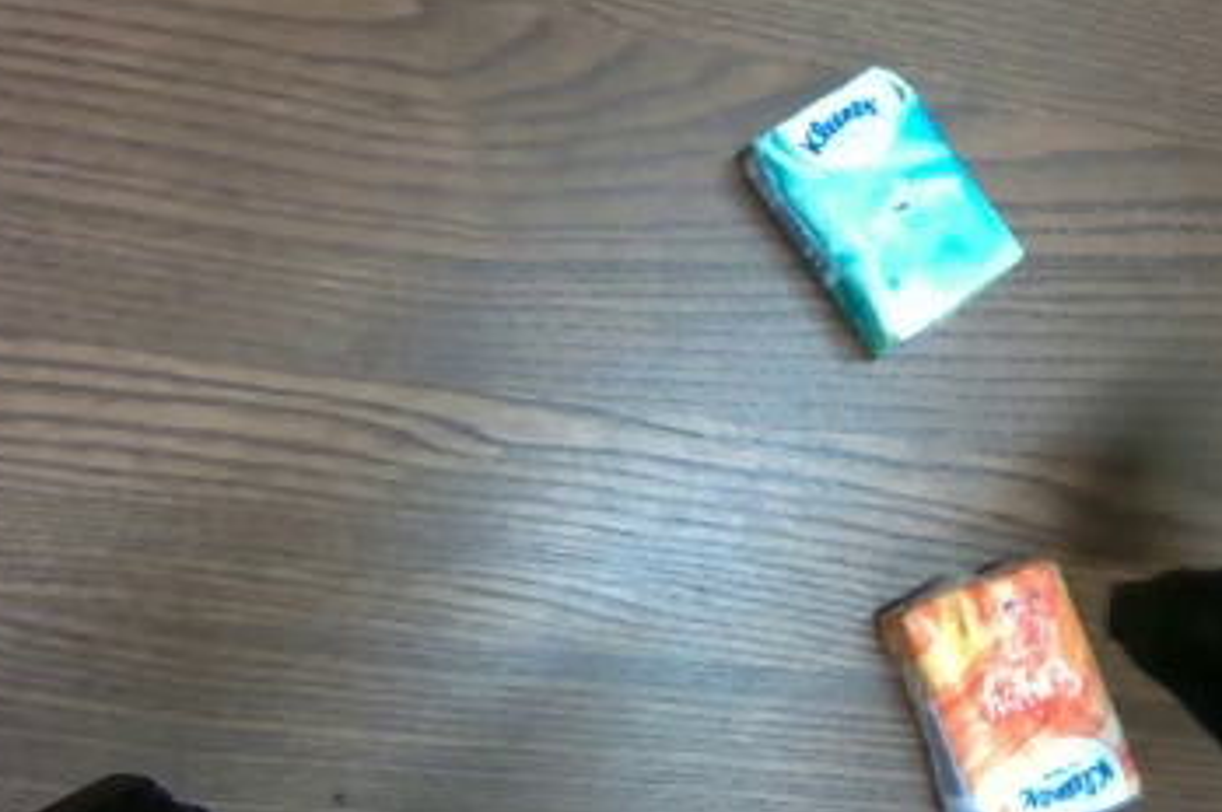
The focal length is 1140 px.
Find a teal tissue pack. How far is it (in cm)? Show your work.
Location: (898, 232)
Edges: (812, 106), (953, 311)
Apparent size = sqrt((953 - 812)**2 + (311 - 106)**2) = 249 px
Real size ~ 7.4 cm
Depth = focal length * real size / apparent size = 1140 * 7.4 / 249 = 33.9 cm
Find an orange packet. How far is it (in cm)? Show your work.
Location: (985, 638)
Edges: (925, 737), (1100, 676)
Apparent size = sqrt((1100 - 925)**2 + (737 - 676)**2) = 185 px
Real size ~ 5.4 cm
Depth = focal length * real size / apparent size = 1140 * 5.4 / 185 = 33.3 cm
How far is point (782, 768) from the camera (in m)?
0.339
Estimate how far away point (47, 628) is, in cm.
30.0
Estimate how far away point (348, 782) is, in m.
0.312
